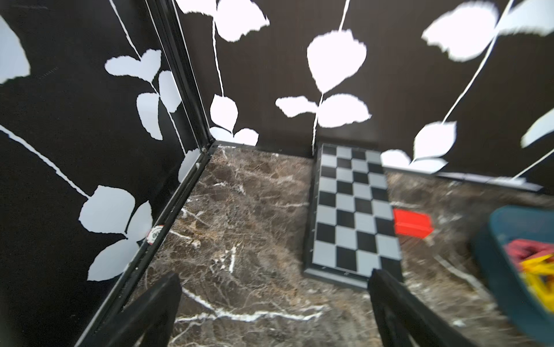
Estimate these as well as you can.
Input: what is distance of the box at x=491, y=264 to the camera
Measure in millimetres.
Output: 284 millimetres.
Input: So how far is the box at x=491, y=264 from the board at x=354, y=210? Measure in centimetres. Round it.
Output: 20 centimetres.
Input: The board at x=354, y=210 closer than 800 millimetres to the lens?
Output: Yes.
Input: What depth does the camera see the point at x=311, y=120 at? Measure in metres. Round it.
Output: 0.44 metres.
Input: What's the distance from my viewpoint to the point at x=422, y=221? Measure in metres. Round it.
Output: 0.33 metres.
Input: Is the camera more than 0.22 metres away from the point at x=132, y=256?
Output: Yes.
